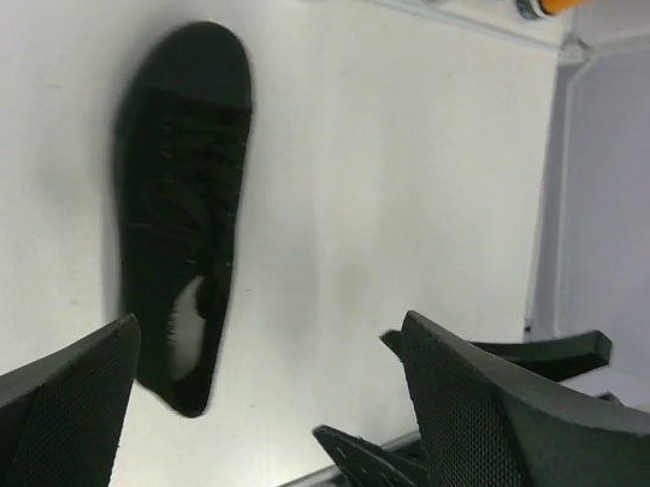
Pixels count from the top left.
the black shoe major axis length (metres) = 0.25
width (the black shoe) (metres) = 0.08
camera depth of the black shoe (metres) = 0.30
